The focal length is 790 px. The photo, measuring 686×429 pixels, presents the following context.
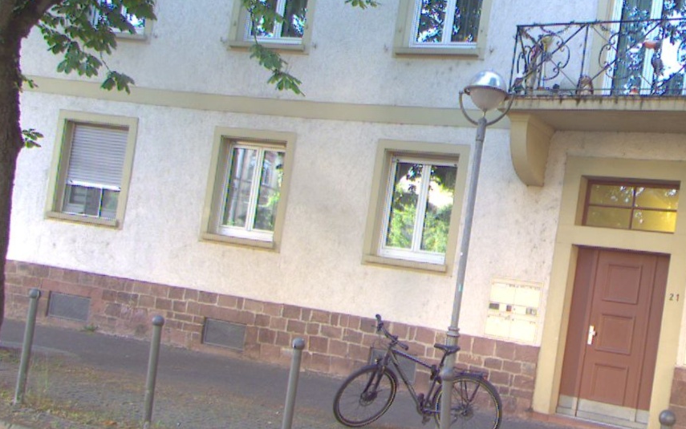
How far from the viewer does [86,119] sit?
14.7 m

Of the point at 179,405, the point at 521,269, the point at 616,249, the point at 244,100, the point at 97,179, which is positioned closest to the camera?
the point at 179,405

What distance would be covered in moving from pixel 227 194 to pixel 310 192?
169 cm

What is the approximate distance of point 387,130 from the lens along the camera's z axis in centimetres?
1204

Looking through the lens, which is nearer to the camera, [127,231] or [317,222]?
[317,222]

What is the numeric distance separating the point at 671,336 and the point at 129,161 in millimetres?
9275

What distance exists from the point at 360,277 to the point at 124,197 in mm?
4531

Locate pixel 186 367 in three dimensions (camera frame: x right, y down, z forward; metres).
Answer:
(-2.14, 2.09, 11.61)

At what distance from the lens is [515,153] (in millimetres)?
10106

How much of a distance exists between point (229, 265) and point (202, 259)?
510 mm

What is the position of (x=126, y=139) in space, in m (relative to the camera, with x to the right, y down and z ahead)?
(-3.53, -1.17, 14.53)

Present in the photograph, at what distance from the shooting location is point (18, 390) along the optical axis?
7.88m

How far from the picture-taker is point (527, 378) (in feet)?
33.2

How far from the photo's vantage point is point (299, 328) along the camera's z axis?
12.3 m

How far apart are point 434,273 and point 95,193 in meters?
6.46

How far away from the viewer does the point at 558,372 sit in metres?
10.00

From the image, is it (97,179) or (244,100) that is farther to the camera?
(97,179)

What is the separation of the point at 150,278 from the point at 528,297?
652cm

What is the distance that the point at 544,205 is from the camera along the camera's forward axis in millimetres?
10473

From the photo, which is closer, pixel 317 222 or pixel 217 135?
pixel 317 222

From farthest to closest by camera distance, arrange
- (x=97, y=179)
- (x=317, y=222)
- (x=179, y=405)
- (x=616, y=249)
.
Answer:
1. (x=97, y=179)
2. (x=317, y=222)
3. (x=616, y=249)
4. (x=179, y=405)

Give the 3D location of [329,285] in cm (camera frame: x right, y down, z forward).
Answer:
(-18, 104, 1219)

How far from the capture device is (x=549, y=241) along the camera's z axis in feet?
33.9
